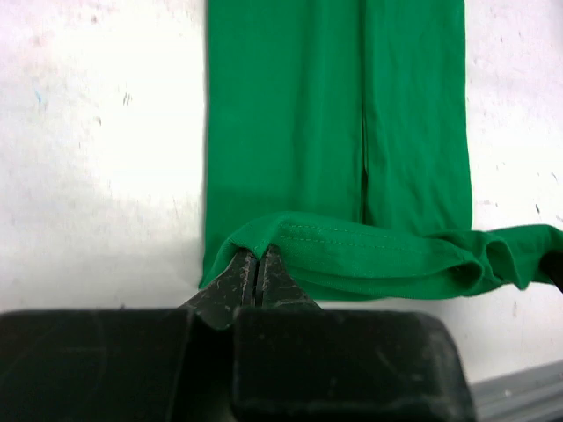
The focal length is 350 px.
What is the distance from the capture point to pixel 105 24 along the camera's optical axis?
188 mm

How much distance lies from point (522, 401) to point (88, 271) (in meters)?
0.38

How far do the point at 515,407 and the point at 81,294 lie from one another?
14.65 inches

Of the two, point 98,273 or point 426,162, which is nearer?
point 98,273

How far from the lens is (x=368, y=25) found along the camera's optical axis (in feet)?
0.82

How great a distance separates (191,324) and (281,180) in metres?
0.19

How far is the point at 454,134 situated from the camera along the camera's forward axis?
0.29m

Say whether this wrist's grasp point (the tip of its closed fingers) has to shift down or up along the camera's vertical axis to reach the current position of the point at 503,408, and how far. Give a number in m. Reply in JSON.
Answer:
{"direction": "down", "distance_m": 0.157}

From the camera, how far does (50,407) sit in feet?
0.10

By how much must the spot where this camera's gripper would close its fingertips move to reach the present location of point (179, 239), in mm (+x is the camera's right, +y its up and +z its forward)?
(-50, 2, 50)

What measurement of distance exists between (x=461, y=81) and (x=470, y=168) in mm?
75

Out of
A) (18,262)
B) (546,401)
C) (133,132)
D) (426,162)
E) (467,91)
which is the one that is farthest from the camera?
(546,401)

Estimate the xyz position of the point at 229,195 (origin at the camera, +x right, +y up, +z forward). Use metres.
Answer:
(-0.028, 0.011, 0.211)

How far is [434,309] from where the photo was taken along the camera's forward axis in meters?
0.28

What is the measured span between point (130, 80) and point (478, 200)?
0.956 ft

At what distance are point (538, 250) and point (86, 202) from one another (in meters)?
0.27

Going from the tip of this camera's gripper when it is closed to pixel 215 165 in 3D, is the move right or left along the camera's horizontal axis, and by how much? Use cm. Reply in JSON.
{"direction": "left", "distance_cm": 3.0}

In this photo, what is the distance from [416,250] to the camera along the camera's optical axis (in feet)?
0.64

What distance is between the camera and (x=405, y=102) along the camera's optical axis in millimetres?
265

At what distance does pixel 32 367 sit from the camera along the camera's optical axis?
0.103ft

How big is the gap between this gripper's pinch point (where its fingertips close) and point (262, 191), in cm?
7.7

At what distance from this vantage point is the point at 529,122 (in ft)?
1.11

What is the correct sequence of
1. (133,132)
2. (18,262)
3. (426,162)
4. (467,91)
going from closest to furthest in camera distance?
(18,262), (133,132), (426,162), (467,91)

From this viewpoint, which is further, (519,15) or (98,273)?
(519,15)

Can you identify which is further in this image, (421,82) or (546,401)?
(546,401)

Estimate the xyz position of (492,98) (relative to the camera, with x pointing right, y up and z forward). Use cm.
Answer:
(20.2, 10.7, 31.7)

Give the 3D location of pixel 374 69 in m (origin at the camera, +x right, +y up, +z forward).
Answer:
(0.072, 0.105, 0.250)
